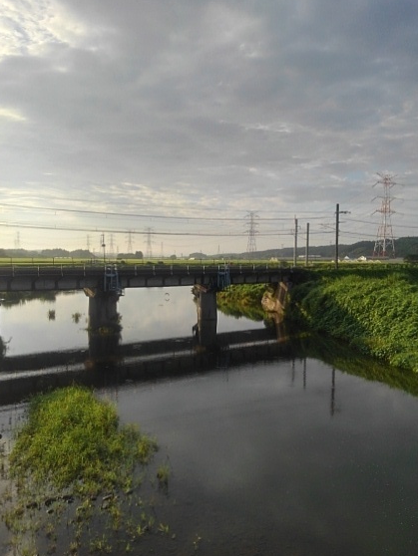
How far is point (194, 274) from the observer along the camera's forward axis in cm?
5009

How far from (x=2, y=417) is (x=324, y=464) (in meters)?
16.4

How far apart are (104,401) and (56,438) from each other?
21.1 ft

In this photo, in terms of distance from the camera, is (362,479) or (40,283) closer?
(362,479)

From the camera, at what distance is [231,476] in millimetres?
16051

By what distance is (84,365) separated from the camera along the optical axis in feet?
109

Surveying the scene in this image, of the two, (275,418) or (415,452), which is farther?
(275,418)

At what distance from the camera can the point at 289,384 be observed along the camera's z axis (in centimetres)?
2899

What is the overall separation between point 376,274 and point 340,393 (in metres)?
37.1

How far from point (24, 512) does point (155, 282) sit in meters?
35.8

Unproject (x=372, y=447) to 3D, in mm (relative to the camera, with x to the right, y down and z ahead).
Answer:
(7347, 7657, 18623)

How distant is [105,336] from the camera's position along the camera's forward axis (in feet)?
143

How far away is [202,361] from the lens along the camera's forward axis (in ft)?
116

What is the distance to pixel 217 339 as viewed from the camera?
44831mm

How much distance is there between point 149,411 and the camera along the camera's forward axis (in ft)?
76.7

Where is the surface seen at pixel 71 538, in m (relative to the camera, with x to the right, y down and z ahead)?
(-4.03, 7.64, 12.20)

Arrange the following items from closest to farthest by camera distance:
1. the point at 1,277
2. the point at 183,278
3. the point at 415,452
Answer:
1. the point at 415,452
2. the point at 1,277
3. the point at 183,278

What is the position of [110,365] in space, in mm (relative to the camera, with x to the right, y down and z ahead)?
(-7857, 6982, 33296)

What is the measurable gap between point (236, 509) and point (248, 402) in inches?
451

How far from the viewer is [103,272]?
4416cm

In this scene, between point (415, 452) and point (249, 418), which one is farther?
point (249, 418)

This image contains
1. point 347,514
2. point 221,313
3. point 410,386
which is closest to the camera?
point 347,514

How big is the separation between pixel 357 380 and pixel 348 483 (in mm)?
14581
